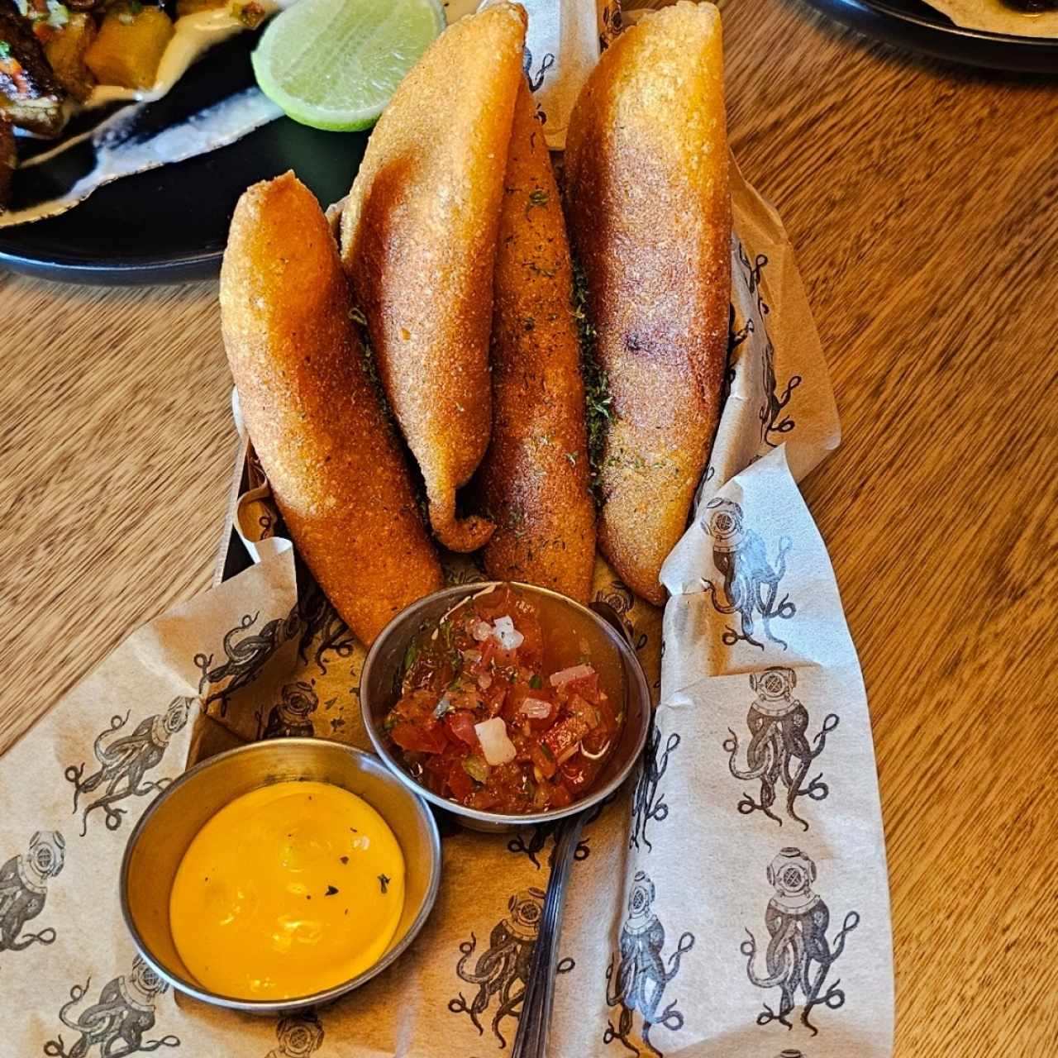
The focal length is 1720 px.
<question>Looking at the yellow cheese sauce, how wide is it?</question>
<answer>4.9 cm</answer>
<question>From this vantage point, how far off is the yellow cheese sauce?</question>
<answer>34.1 cm</answer>
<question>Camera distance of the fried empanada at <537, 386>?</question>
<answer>39.0 cm</answer>
